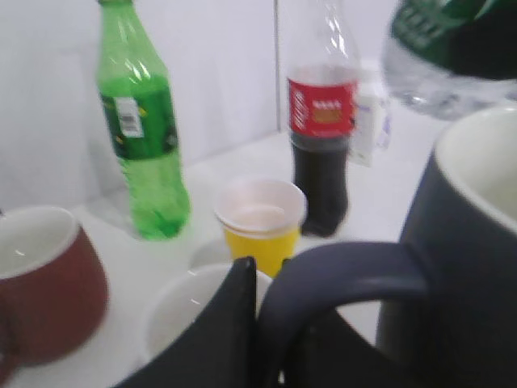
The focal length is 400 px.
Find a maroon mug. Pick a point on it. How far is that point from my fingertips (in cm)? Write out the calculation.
Where the fingertips would meet: pixel (267, 297), depth: about 12.0 cm
Maroon mug: pixel (44, 283), depth: about 26.1 cm
Forward = object depth - fingertip depth = 26.1 - 12.0 = 14.1 cm
Right of the fingertips: about -14.2 cm
Down from the fingertips: about 3.2 cm
Straight-line distance = sqrt(forward^2 + right^2 + down^2) = sqrt(14.1^2 + (-14.2)^2 + 3.2^2) = 20.3 cm
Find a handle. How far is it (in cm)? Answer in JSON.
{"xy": [347, 271], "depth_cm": 8.0}
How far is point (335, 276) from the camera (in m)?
0.079
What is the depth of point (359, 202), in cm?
44.4
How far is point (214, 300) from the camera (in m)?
0.092
